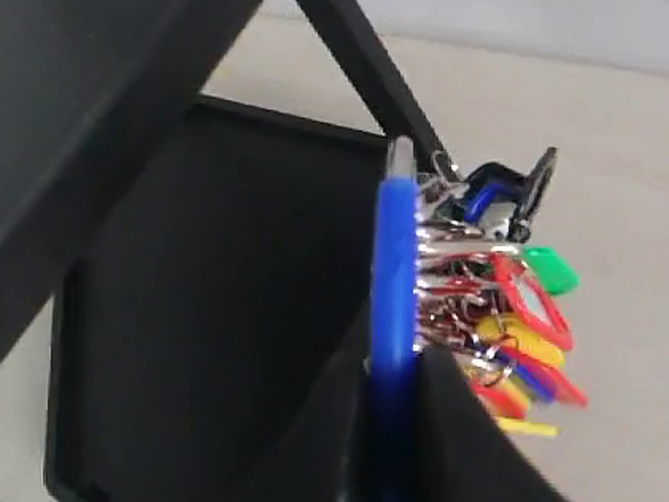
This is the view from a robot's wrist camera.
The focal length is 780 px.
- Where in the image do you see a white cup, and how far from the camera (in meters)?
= not in view
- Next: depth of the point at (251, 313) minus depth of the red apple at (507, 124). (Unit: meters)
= not visible
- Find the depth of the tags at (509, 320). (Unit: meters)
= 0.325
